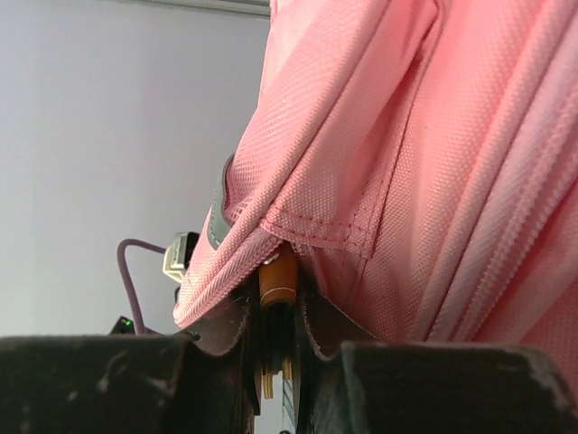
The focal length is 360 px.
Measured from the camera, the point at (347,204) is eleven centimetres away.
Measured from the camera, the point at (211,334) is eight centimetres away.
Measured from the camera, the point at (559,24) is eight centimetres away.
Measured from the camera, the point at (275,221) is ten centimetres away.
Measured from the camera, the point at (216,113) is sixty-nine centimetres away.
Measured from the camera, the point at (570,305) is ten centimetres away.
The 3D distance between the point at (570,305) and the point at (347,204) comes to seven centimetres.
